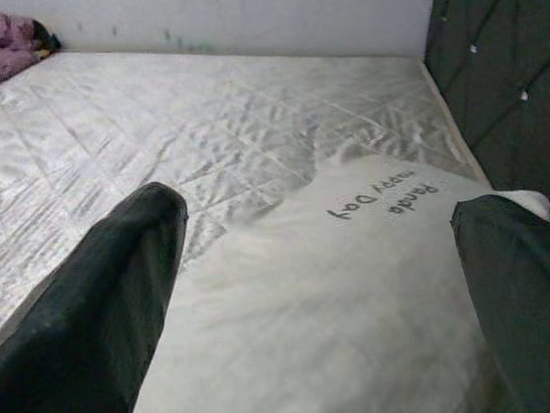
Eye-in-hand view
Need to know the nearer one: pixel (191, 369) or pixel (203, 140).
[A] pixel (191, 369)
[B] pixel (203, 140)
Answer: [A]
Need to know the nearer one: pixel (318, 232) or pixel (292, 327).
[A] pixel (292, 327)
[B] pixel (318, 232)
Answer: [A]
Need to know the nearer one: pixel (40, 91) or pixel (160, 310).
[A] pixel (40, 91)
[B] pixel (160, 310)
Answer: [B]
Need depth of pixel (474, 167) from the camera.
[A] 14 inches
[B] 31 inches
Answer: [B]
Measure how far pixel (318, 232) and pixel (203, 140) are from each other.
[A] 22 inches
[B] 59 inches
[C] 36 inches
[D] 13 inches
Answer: [A]
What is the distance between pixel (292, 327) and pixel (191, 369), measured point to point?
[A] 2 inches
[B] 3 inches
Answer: [B]
